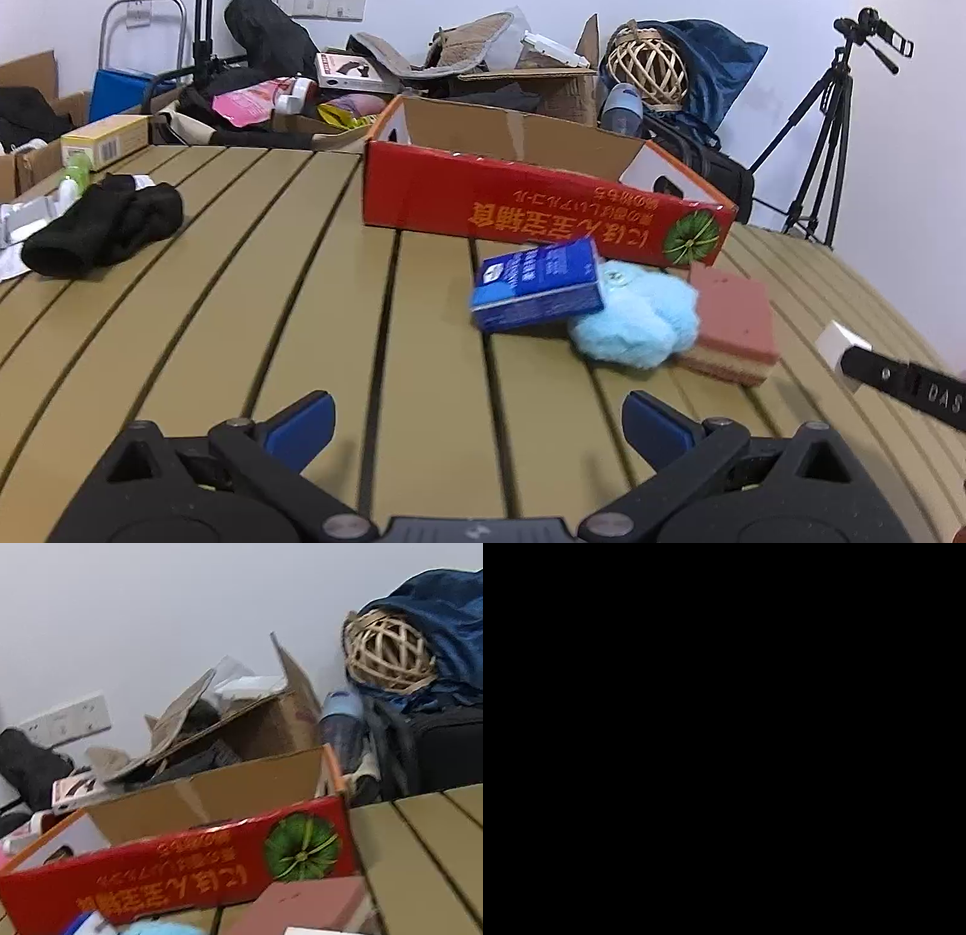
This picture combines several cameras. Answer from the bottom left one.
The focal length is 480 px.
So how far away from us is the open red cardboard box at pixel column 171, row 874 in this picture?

Approximately 36.8 cm

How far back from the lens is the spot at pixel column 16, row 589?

Approximately 115.8 cm

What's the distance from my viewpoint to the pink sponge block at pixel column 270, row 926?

Approximately 25.4 cm

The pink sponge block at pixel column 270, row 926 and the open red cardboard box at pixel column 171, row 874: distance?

Approximately 13.5 cm

